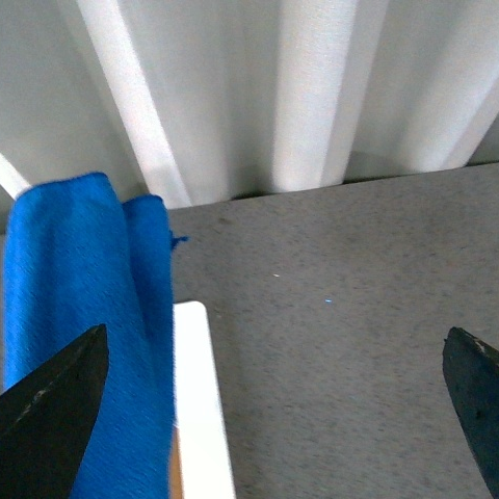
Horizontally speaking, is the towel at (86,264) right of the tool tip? no
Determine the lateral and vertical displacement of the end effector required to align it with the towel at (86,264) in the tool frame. left by 10.2 cm, then down by 6.6 cm
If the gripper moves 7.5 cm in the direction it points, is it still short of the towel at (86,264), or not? yes
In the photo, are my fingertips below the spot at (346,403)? no
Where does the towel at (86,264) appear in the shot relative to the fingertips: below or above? above
